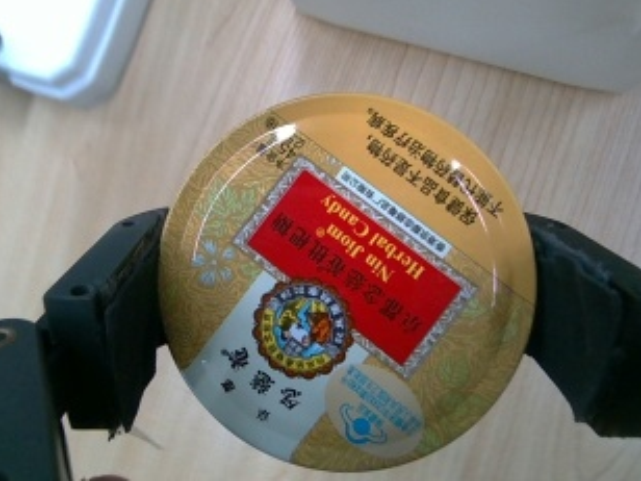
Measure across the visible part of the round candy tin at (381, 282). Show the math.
True size ~ 7.0 cm
Edge pixels: (161, 282), (533, 282)
Apparent size = 533 - 161 = 372 px
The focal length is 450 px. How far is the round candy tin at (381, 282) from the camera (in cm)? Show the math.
Depth = focal length * true size / apparent size = 450 * 7.0 / 372 = 8.5 cm
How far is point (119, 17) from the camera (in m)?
0.235
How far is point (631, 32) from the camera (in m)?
0.131
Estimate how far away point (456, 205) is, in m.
0.081
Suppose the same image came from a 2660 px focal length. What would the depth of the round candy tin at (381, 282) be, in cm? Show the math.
Depth = focal length * true size / apparent size = 2660 * 7.0 / 372 = 50.1 cm
